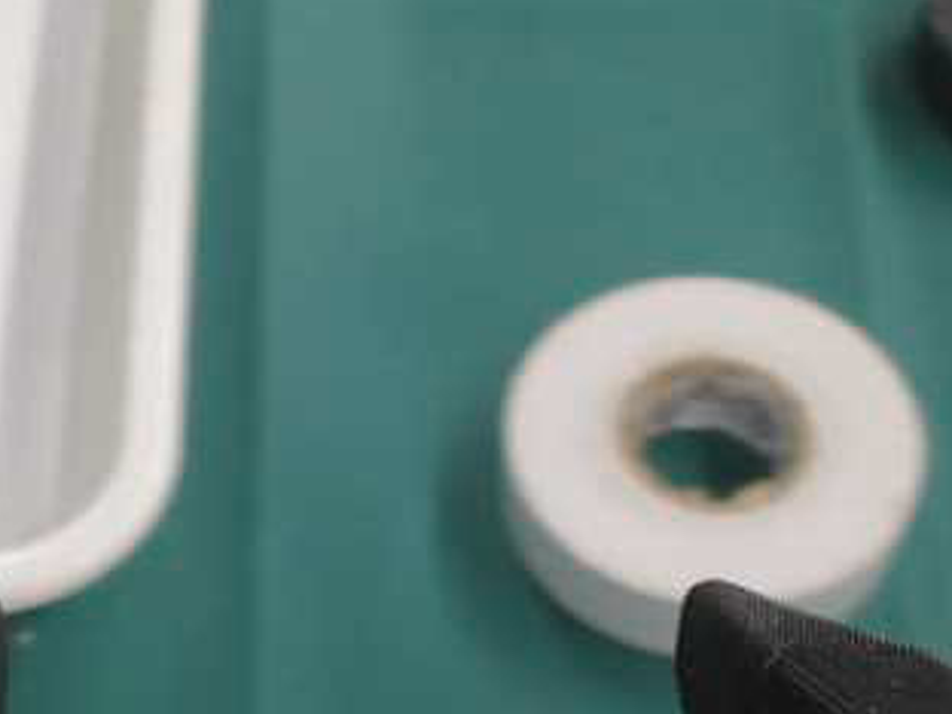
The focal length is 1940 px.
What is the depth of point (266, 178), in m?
0.422
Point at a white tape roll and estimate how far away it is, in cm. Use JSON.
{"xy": [733, 370], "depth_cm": 36.8}
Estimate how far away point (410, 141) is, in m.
0.426
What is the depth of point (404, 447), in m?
0.382
